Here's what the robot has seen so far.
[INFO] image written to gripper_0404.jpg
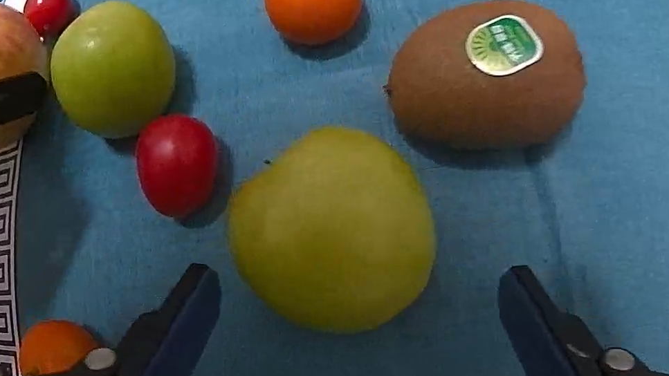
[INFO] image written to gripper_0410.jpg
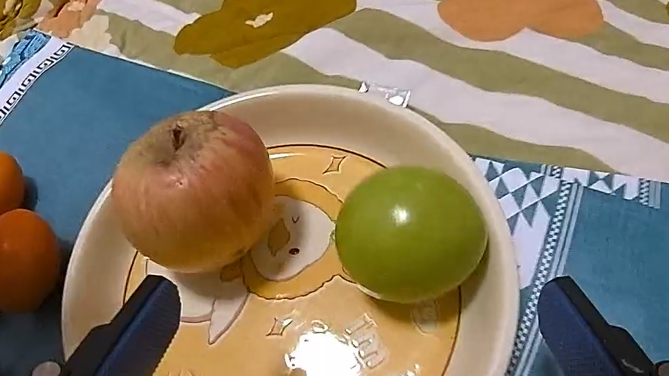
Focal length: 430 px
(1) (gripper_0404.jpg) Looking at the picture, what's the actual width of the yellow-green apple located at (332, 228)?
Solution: Around 5.1 cm
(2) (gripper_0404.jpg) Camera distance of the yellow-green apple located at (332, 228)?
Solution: Around 9.5 cm
